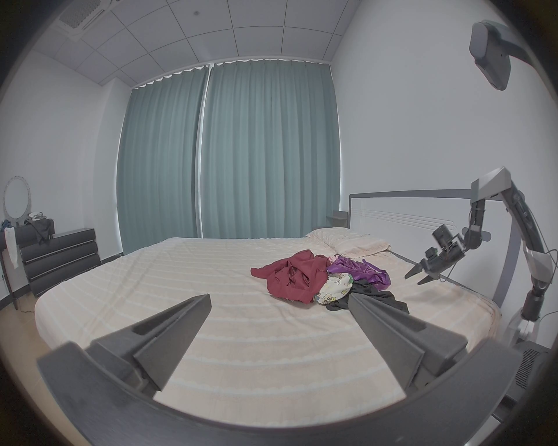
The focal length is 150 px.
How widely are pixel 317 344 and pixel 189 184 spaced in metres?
2.02

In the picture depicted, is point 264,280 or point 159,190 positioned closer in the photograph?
point 264,280

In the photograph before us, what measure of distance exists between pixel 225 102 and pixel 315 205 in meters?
1.82

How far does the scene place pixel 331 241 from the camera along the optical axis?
3.660ft

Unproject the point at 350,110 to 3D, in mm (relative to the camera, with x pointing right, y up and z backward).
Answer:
(825, 1264, -1356)

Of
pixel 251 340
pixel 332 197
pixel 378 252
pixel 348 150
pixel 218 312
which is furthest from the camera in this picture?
pixel 332 197

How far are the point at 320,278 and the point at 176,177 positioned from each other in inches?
79.96

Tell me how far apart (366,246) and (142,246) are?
2.81 m

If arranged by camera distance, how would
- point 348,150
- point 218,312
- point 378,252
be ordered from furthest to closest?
point 348,150, point 378,252, point 218,312

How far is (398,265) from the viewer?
737mm

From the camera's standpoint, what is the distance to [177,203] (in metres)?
1.74

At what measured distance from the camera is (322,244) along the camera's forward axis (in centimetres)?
122.3

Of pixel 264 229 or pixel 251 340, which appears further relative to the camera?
pixel 264 229

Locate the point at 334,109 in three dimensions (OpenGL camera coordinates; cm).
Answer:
(76.1, 153.2, -166.1)

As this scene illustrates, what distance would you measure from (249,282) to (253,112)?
6.391ft

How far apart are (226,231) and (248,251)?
2.690ft

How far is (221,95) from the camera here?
157.5cm

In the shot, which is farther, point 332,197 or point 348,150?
point 332,197

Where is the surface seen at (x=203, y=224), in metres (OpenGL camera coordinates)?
(-0.940, -0.018, -1.800)

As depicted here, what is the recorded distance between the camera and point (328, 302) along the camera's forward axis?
474 millimetres

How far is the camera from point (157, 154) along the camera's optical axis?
162.8 centimetres

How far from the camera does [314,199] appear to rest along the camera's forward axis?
1.87 metres

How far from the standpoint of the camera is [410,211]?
29.10 inches
